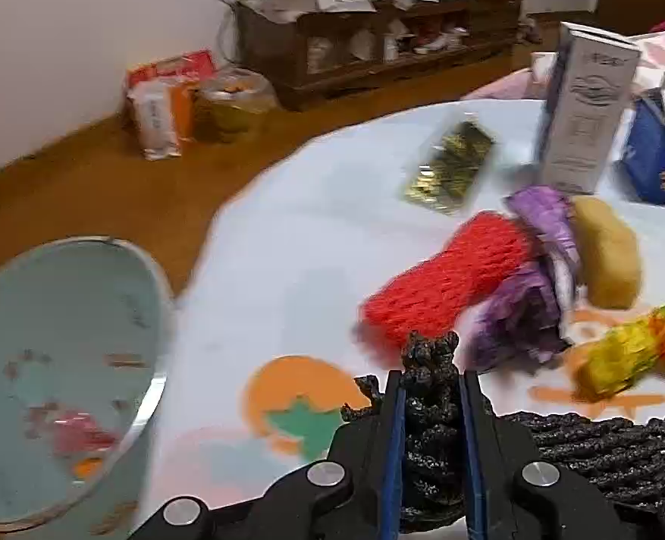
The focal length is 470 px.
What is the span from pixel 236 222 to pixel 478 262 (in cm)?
16.3

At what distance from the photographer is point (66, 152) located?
1702 millimetres

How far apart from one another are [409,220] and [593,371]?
0.154m

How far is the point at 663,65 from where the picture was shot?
2.626 ft

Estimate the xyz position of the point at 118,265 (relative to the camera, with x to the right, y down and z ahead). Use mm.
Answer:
(-161, -4, 323)

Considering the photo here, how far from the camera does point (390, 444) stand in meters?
0.089

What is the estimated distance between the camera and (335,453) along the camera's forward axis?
89 millimetres

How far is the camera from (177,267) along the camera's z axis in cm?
122.1

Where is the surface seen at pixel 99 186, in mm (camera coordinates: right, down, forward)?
(-851, -291, 1521)

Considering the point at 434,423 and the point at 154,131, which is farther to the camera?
the point at 154,131

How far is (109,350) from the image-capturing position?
39.6 cm

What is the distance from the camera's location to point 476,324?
22.7 cm

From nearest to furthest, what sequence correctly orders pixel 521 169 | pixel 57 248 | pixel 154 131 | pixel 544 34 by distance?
pixel 57 248 → pixel 521 169 → pixel 154 131 → pixel 544 34

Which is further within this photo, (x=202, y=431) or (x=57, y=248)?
(x=57, y=248)

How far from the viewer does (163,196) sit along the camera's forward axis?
144.8 cm

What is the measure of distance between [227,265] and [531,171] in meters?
0.253

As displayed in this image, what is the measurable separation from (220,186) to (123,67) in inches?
31.78

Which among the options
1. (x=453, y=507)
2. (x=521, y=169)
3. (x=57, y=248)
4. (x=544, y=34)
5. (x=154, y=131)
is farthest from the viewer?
(x=544, y=34)

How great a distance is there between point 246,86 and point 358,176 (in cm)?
140.6

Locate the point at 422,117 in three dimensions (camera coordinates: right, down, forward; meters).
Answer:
(0.080, -0.142, 0.412)

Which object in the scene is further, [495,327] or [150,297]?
[150,297]

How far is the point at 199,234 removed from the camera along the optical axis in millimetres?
1308

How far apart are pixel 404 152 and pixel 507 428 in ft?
0.990
